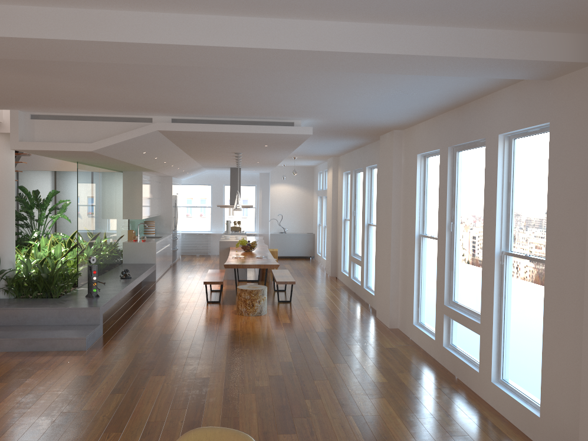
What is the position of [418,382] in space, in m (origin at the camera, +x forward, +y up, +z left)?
(5.06, -1.57, -1.20)

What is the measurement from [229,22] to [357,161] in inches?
277

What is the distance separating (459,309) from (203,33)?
148 inches

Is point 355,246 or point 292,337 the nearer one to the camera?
point 292,337

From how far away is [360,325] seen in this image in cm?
731

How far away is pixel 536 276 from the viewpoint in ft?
13.0

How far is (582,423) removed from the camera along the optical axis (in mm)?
3119

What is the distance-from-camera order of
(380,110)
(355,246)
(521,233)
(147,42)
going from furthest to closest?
(355,246), (380,110), (521,233), (147,42)

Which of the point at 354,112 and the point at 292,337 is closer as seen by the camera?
the point at 354,112

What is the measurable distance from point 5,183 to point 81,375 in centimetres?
328

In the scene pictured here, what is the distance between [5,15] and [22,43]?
0.56 ft

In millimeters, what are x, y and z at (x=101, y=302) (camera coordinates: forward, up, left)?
(6814, -1070, 2509)

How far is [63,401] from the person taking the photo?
14.7ft

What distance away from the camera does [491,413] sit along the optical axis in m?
4.36

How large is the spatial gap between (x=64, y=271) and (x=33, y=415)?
370 centimetres

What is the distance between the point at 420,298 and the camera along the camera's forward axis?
6515 mm

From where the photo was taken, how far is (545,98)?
3746 millimetres

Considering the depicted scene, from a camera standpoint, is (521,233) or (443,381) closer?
(521,233)

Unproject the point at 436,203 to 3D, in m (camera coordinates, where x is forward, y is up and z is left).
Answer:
(6.15, 0.20, -1.67)

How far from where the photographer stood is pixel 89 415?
4.20m

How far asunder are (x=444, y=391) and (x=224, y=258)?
7.02 m

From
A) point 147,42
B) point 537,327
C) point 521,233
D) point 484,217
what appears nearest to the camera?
point 147,42

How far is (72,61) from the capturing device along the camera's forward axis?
3352 millimetres
